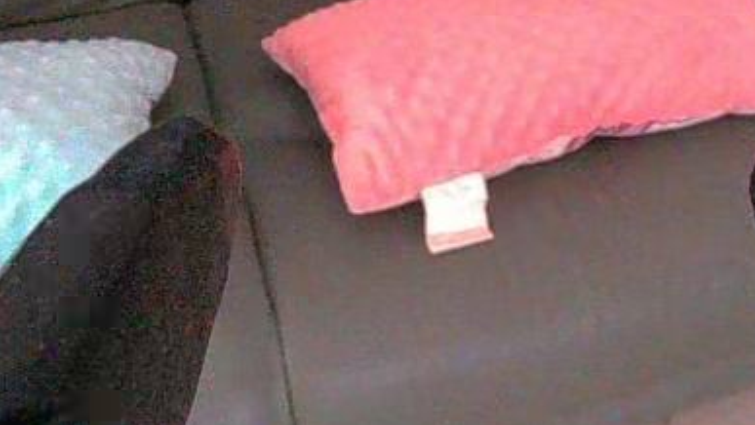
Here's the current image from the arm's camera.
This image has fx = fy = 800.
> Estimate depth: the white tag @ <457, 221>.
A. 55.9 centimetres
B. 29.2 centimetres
A
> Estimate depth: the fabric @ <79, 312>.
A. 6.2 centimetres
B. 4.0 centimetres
A
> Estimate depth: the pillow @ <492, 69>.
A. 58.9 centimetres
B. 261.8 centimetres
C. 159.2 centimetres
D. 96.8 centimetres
A
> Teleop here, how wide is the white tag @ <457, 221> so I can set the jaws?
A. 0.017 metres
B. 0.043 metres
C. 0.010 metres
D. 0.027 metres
B
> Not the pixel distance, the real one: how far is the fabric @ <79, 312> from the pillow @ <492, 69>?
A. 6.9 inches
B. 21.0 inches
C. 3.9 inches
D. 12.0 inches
B
